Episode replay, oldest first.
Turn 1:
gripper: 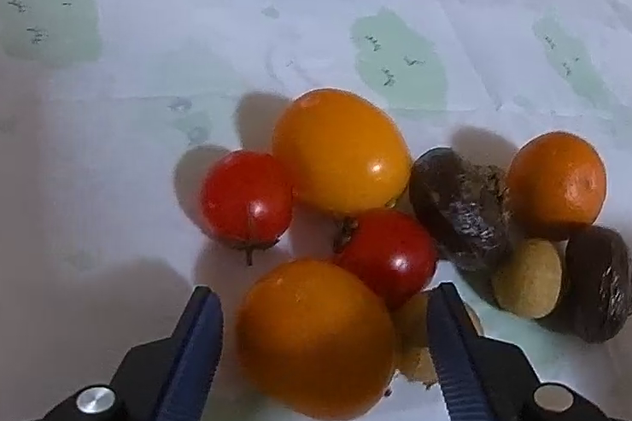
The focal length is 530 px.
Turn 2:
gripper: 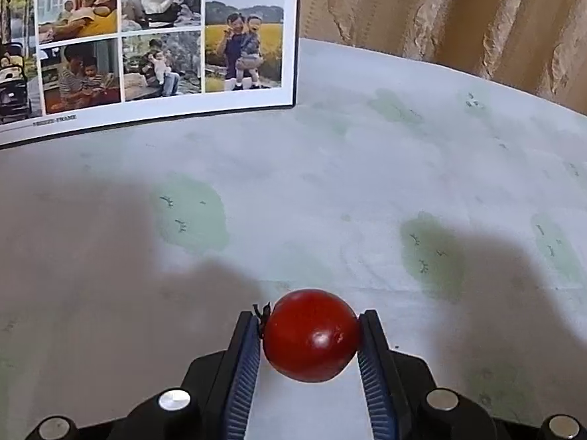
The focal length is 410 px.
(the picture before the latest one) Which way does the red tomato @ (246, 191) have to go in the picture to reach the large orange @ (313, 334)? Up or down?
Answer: down
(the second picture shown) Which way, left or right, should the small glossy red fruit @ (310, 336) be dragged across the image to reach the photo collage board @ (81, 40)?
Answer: left
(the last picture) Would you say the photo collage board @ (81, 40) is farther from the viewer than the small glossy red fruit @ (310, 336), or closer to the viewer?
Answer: farther
